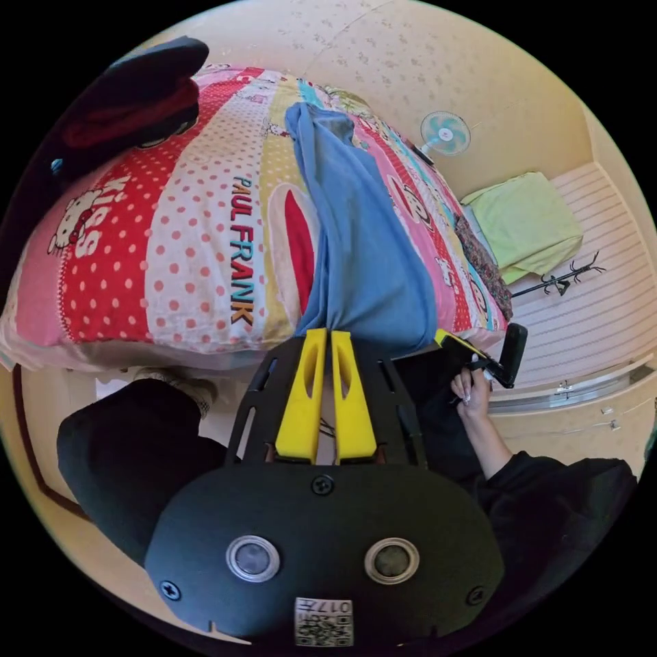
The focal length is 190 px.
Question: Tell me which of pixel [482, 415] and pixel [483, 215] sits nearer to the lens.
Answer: pixel [482, 415]

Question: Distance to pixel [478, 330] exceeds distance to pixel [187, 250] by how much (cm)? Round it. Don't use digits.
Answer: thirty-five centimetres

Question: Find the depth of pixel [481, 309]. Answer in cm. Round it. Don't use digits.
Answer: fifty-three centimetres

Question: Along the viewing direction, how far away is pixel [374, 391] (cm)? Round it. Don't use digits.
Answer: eight centimetres

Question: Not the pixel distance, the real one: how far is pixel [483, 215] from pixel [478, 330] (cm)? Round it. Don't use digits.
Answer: one hundred seventy-six centimetres

